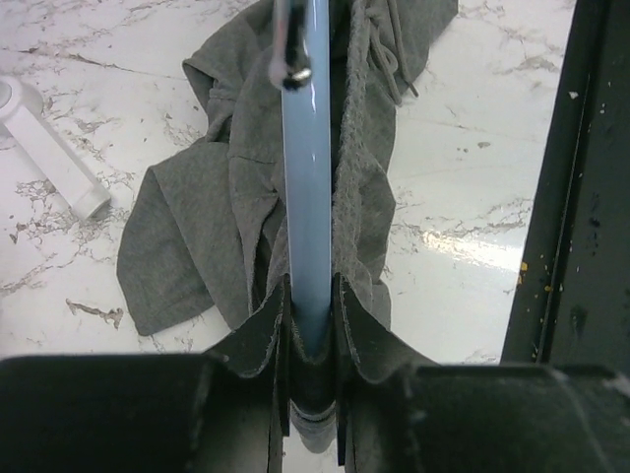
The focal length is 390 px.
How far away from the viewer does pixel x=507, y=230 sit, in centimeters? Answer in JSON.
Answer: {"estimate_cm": 29.8}
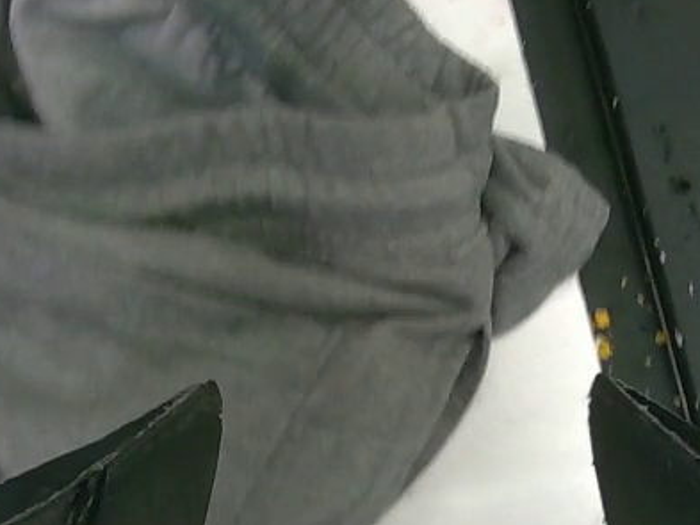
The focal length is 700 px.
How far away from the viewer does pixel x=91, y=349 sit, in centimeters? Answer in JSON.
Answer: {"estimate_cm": 23.5}
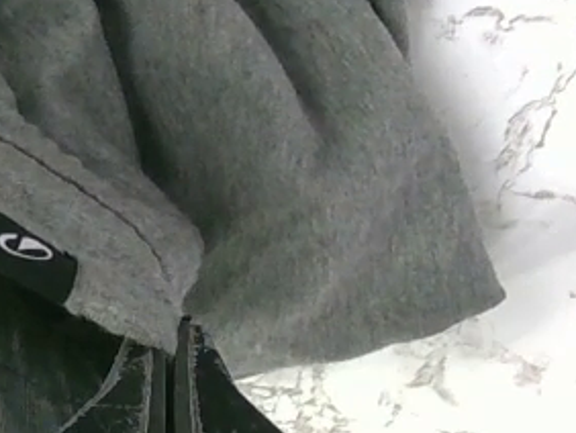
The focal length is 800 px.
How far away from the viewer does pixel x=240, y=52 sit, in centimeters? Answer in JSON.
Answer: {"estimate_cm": 19.6}
